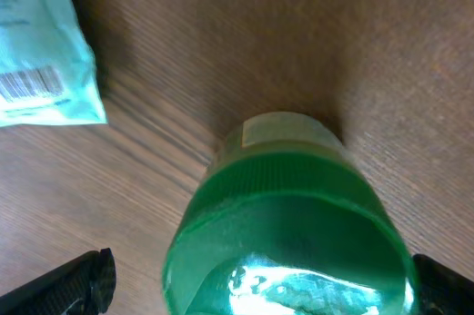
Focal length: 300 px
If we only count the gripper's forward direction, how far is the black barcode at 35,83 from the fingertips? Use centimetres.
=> 5.1
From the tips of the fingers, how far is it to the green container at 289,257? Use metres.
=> 0.023
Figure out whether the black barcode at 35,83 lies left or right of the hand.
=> left
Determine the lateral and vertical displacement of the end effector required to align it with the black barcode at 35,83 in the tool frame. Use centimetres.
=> left: 9.0 and up: 5.1
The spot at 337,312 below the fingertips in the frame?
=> yes
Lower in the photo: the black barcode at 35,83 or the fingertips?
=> the fingertips
